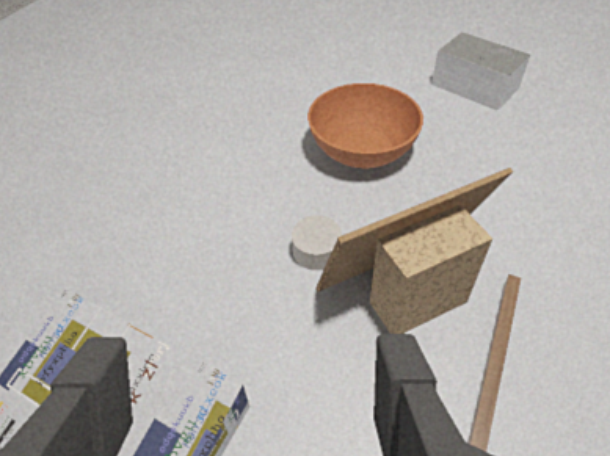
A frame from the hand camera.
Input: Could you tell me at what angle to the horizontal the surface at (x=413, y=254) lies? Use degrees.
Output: 0 deg
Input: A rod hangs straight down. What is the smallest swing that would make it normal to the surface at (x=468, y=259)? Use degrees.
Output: 89 deg
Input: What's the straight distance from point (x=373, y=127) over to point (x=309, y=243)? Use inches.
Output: 7 in
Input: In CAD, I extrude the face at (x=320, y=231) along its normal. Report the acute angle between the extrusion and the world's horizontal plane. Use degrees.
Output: 90 deg
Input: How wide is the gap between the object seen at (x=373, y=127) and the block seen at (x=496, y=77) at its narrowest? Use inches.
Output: 3 in
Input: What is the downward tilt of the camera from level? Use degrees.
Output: 50 deg
